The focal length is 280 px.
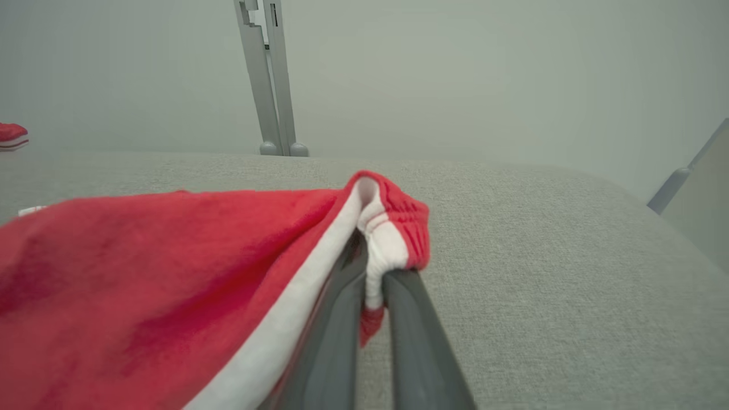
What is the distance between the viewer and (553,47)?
50.7 centimetres

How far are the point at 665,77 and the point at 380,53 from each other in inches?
22.61

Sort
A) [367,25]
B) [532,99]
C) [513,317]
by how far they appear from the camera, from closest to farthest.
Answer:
[513,317], [367,25], [532,99]

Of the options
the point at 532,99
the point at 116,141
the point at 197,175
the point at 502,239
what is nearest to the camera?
the point at 502,239

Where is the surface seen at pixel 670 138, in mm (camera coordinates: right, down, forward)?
(697, -151, 613)

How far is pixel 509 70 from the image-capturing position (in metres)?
0.54

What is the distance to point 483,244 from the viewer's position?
0.23 meters

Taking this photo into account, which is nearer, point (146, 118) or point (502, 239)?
point (502, 239)

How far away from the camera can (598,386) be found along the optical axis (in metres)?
0.15

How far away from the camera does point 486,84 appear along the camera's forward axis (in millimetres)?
551

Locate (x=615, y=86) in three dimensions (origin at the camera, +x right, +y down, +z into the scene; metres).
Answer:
(0.502, -0.236, 0.547)

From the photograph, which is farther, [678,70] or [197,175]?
[678,70]

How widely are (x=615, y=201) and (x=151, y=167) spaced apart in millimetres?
524

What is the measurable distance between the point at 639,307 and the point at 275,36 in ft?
2.01

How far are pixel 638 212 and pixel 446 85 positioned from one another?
379 mm

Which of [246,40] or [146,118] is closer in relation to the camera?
[246,40]

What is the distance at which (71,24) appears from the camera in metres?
0.48

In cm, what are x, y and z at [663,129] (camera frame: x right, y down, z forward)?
(66.4, -16.7, 60.0)

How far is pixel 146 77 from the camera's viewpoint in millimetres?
547

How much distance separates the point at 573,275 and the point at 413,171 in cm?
18.6

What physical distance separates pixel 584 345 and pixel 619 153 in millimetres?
684

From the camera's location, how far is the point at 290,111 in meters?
0.59

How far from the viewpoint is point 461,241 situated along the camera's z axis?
0.24 meters
